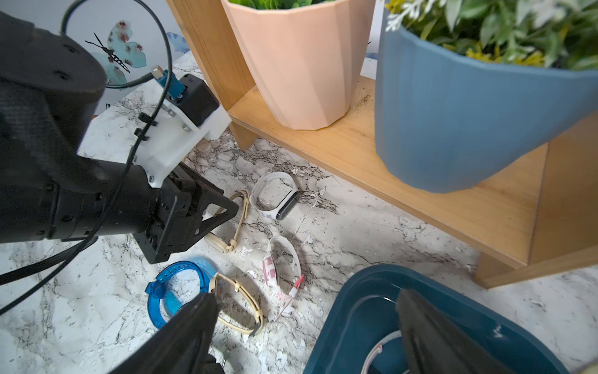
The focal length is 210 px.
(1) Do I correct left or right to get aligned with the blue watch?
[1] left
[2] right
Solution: 1
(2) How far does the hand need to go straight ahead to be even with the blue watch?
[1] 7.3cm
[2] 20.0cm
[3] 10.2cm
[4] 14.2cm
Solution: 3
